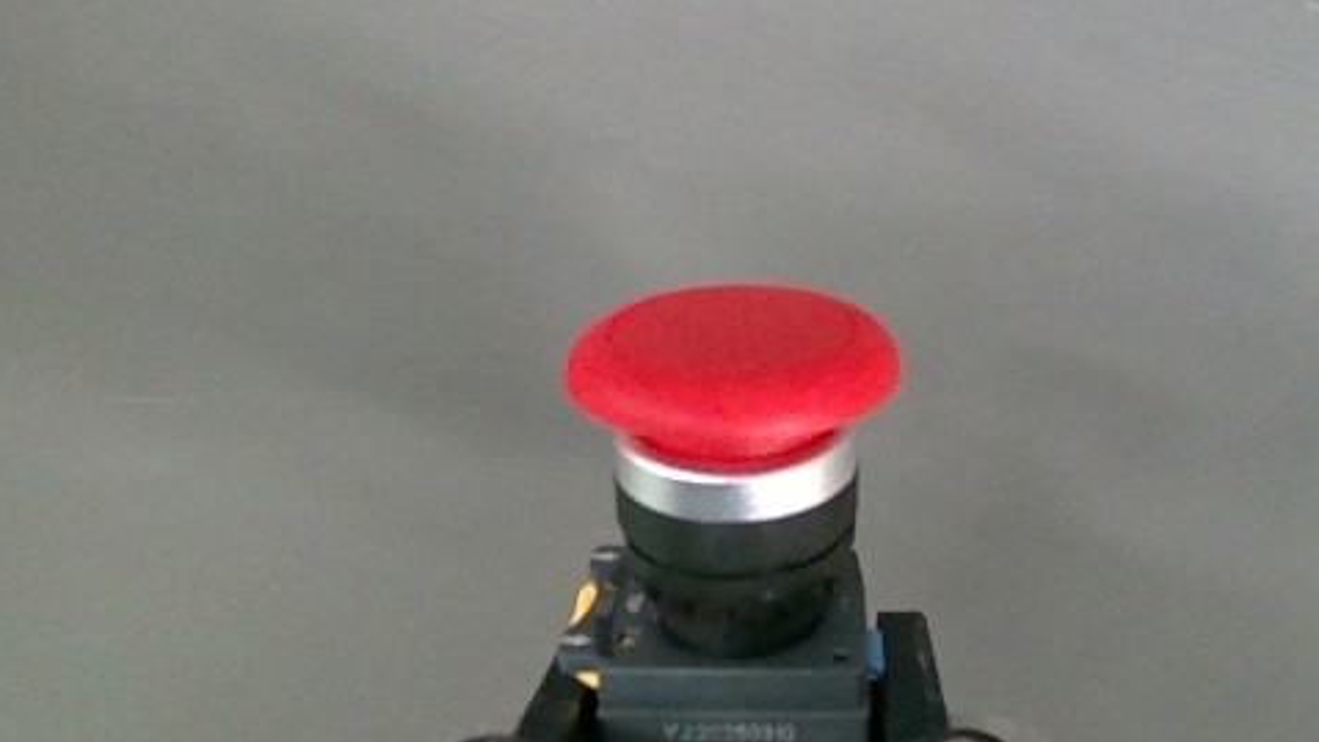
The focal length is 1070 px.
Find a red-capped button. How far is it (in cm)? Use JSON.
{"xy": [729, 373], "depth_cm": 11.9}
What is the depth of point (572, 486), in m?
0.264
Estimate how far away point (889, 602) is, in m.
0.268
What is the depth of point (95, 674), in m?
0.298
